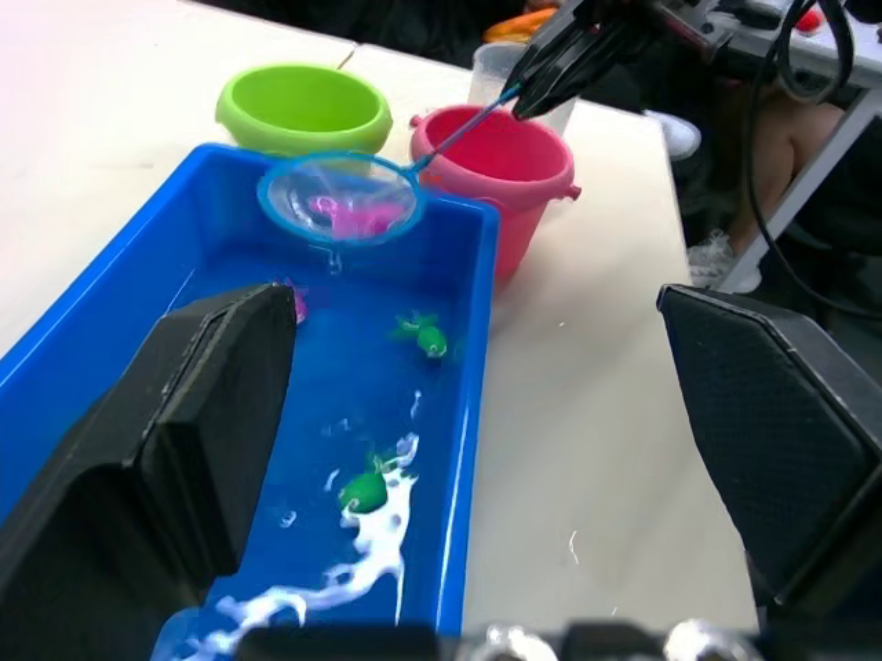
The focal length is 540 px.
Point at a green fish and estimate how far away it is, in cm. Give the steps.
Position in the image: (421, 327)
Edges: (393, 333), (445, 337)
Size in pixels = sqrt((445 - 393)^2 + (337 - 333)^2) = 52 px
Actual size: about 3.2 cm
Distance = focal length * actual size / size in pixels = 540 * 3.2 / 52 = 33.2 cm
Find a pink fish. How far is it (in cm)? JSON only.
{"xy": [350, 223], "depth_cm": 25.2}
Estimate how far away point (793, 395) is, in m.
0.064
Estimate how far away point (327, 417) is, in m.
0.277
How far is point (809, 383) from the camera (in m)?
0.063
